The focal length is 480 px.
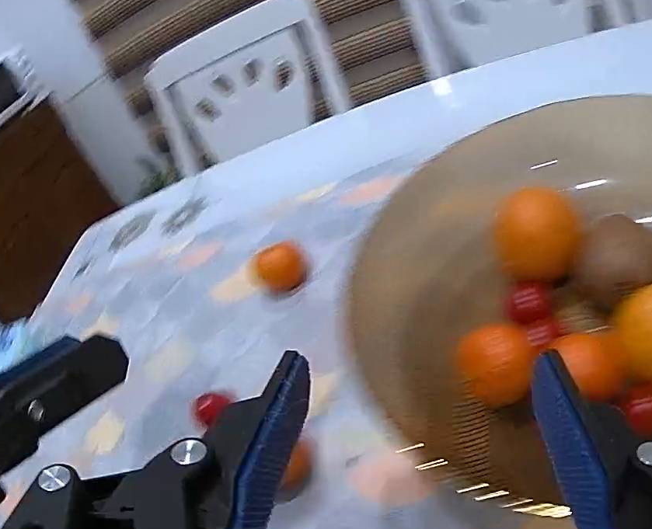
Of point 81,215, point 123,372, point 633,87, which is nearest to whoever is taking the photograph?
point 123,372

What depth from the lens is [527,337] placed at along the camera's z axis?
0.711ft

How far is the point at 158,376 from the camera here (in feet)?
1.285

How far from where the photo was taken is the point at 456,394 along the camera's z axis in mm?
240

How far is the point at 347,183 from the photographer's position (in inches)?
19.18

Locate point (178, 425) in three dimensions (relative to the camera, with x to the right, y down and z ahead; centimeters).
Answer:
(-11.5, 12.1, 33.9)

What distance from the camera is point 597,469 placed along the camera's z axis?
0.066 m

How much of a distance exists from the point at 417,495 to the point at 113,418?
28.0 centimetres

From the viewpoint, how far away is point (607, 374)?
18.6cm

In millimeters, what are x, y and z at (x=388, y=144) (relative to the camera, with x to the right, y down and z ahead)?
(68, -135, 523)

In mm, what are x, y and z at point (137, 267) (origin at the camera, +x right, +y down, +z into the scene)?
(-228, 5, 546)

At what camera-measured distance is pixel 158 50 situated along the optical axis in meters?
1.743

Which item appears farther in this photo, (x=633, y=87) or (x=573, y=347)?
(x=633, y=87)

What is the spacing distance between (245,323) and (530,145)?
0.846ft

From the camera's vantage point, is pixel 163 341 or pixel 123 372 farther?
pixel 163 341

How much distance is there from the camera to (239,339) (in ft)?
1.237

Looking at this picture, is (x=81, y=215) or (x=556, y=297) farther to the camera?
(x=81, y=215)

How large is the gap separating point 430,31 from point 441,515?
2.461 ft

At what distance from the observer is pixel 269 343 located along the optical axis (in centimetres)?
35.9

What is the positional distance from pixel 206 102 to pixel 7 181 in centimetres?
104.7

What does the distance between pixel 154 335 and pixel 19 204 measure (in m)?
1.420

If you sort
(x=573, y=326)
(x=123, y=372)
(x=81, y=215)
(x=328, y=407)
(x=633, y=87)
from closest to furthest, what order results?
(x=123, y=372) → (x=573, y=326) → (x=328, y=407) → (x=633, y=87) → (x=81, y=215)

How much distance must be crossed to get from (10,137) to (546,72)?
174.6cm
